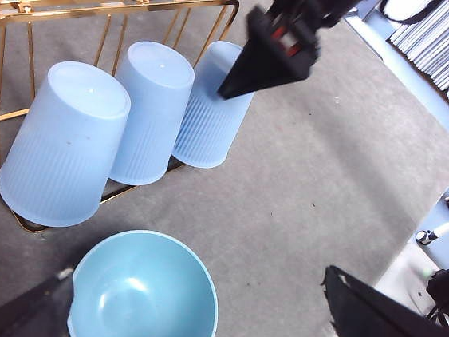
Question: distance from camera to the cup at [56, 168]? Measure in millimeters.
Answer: It's about 254 millimeters away.

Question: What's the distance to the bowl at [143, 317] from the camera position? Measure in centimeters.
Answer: The camera is 32.4 centimeters from the bowl at [143, 317].

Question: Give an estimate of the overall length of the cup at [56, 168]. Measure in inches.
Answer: My estimate is 5.0 inches.

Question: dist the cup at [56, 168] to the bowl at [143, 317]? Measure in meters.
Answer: 0.155 meters or so.

